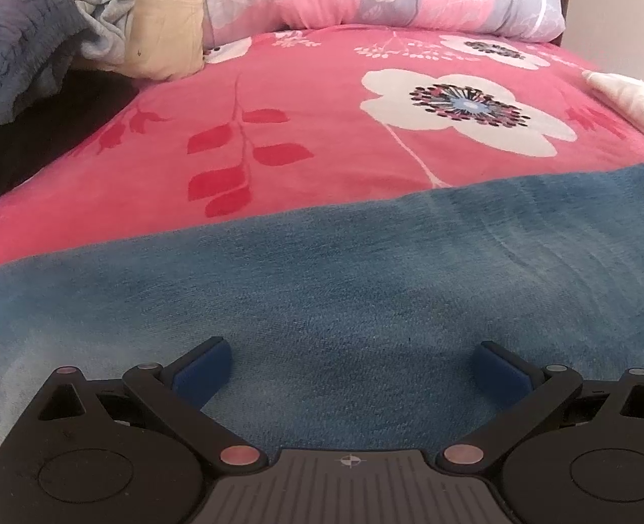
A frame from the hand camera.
range to the pink flowered bedspread at (300, 126) (inches) = 13.7
range to pixel (242, 400) (inches) = 5.4
range to pixel (592, 96) (inches) = 18.6
range to pixel (48, 85) (inches) = 12.1
range to pixel (291, 197) (inches) = 10.2
range to pixel (572, 19) (inches) = 54.1
